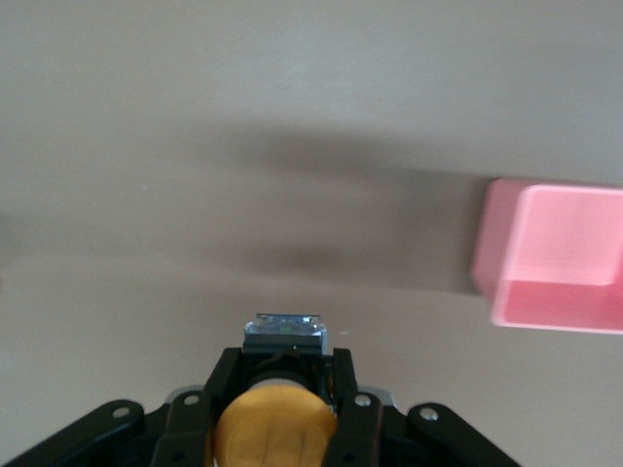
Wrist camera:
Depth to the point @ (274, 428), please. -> roughly 0.114m
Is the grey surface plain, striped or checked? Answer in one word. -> Plain
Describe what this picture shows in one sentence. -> A black gripper with a round yellow-orange part in the middle is seen above a plain grey surface, with an open pink box at the right edge.
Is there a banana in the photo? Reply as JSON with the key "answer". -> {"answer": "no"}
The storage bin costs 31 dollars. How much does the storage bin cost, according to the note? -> The storage bin costs 31 dollars.
